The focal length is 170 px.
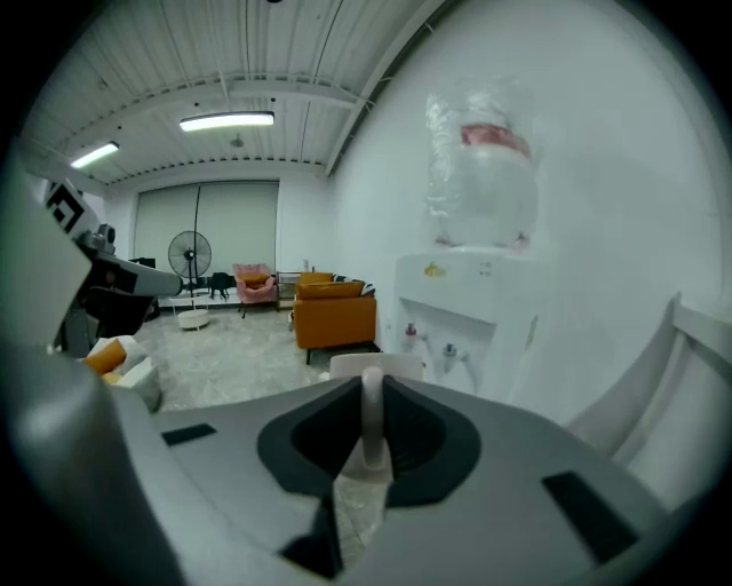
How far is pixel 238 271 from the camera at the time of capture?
260.5cm

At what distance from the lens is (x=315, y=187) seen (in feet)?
10.24

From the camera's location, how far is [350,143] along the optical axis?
6.914ft

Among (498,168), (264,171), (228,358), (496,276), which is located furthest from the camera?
(264,171)

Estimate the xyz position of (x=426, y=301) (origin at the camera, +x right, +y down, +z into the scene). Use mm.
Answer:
(109, 20, 340)

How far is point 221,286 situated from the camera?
267.7cm

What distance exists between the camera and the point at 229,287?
109.95 inches

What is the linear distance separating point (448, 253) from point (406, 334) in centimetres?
19.4

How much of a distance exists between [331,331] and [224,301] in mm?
2837

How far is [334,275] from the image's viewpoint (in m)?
2.85

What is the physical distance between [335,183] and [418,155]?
2.42 meters

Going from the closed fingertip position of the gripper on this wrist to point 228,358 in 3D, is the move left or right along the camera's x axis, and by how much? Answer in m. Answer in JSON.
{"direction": "left", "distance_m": 1.292}

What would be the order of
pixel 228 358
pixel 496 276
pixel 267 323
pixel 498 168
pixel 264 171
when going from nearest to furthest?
pixel 496 276
pixel 498 168
pixel 228 358
pixel 267 323
pixel 264 171

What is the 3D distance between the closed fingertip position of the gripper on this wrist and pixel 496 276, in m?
0.22

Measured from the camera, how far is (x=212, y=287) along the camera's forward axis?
2597 mm

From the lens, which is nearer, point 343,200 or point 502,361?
point 502,361

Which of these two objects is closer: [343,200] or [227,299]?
[343,200]

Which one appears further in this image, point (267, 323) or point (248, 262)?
point (248, 262)

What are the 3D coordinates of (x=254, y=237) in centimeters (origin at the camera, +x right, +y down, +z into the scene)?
(-230.4, -105.9, 293.9)

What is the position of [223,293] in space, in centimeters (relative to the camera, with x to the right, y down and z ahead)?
(-281.1, 4.0, 269.5)

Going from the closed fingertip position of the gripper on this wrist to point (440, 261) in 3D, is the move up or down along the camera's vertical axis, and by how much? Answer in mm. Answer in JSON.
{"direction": "up", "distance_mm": 108}

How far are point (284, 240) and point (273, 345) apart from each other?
86.08 inches

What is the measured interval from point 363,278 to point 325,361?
868 mm

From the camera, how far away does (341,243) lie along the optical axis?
96.42 inches

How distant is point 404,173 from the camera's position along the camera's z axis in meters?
1.03

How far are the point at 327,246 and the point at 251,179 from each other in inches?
83.15

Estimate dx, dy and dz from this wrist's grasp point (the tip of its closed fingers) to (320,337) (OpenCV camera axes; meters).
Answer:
(-0.402, 0.313, 1.225)
